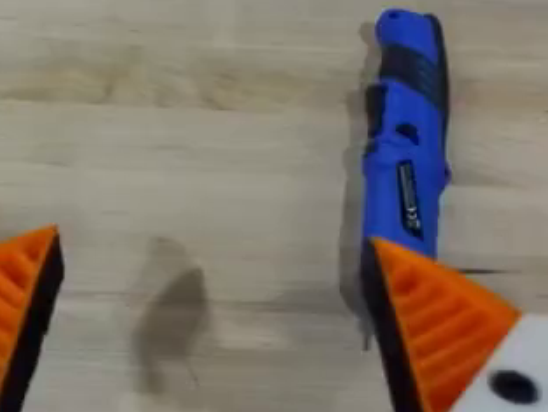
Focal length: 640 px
Question: The spot at [333, 149] is how far from the camera? Tell me briefly.
Answer: I'd estimate 45.2 cm.

Question: quick q: the spot at [263, 23] under 23 cm from the cam? (yes/no)
Answer: no

Question: From the camera, how far is the spot at [335, 272]? Tell me briefly.
Answer: Maybe 43.5 cm.

Question: How far apart, point to point, are the spot at [382, 213] and the spot at [139, 256]? Tell me briefly.
Answer: 16.0 cm or so.

Question: What is the depth value of the spot at [139, 256]? Tell me briefly.
Answer: Approximately 42.3 cm.

